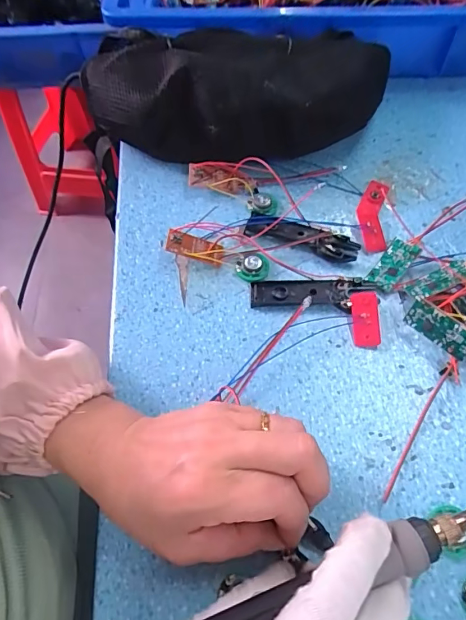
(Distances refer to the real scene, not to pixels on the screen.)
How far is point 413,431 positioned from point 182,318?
0.570 feet

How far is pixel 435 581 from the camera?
0.240m

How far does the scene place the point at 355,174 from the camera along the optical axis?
16.01 inches

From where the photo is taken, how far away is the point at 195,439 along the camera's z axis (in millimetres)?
222

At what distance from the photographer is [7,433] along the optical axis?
9.47 inches

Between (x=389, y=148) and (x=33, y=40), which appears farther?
(x=33, y=40)

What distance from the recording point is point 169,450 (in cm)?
22.4

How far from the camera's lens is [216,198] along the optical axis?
1.279 ft

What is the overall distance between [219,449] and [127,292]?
0.170 metres

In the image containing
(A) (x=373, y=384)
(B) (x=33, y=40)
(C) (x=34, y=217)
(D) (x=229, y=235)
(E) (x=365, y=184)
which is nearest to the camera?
(A) (x=373, y=384)

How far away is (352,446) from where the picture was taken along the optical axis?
279 mm

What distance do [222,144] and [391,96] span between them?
20.2 cm

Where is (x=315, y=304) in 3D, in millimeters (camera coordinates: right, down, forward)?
(60, -4, 328)

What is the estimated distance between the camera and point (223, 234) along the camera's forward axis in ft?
1.160

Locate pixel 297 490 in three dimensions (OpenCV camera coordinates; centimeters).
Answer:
(3.1, 8.7, 21.5)

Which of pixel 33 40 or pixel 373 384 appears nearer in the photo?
pixel 373 384

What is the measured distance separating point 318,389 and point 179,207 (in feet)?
0.650

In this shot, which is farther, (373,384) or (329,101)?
(329,101)

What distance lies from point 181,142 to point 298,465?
296mm

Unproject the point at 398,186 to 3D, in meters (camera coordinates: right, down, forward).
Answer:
(0.146, -0.109, 0.394)

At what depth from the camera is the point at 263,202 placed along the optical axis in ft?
1.252

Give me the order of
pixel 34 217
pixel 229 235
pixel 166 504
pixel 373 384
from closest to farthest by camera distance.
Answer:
1. pixel 166 504
2. pixel 373 384
3. pixel 229 235
4. pixel 34 217

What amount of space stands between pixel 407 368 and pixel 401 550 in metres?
0.133
